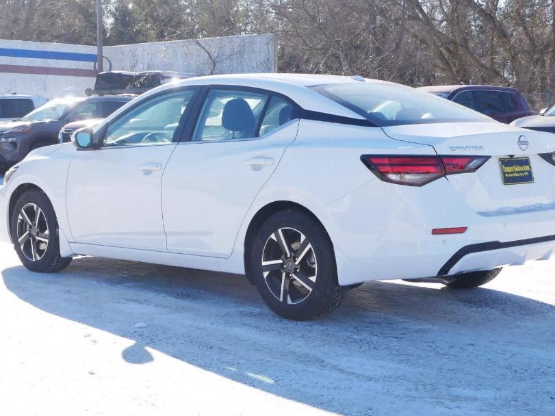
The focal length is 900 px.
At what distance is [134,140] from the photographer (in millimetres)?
6856

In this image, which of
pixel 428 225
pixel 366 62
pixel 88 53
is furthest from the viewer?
pixel 88 53

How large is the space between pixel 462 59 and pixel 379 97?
25.0 m

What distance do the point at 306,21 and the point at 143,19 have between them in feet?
96.0

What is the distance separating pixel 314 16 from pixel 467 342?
25274 millimetres

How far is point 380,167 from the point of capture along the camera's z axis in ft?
17.1

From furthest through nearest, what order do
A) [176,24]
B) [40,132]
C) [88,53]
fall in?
1. [176,24]
2. [88,53]
3. [40,132]

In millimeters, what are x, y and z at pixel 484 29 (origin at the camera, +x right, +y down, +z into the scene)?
(7244, -6228, 31405)

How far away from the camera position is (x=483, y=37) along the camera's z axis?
31874mm

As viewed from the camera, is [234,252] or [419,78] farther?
[419,78]

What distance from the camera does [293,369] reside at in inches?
187

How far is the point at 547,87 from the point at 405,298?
24.7 m

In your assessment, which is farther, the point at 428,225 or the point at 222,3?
the point at 222,3

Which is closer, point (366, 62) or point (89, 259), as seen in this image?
point (89, 259)

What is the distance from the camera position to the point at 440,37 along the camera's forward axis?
1164 inches

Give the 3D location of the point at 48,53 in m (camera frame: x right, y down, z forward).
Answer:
(-8.50, -5.74, 33.38)

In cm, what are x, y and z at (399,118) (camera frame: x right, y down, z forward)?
(78, -57, 569)

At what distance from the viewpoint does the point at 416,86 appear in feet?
93.5

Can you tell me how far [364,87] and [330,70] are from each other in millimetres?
24047

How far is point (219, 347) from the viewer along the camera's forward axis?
5190 millimetres

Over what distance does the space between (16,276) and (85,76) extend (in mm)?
28588

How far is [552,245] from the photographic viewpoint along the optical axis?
18.8 feet

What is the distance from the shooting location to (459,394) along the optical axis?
432 centimetres
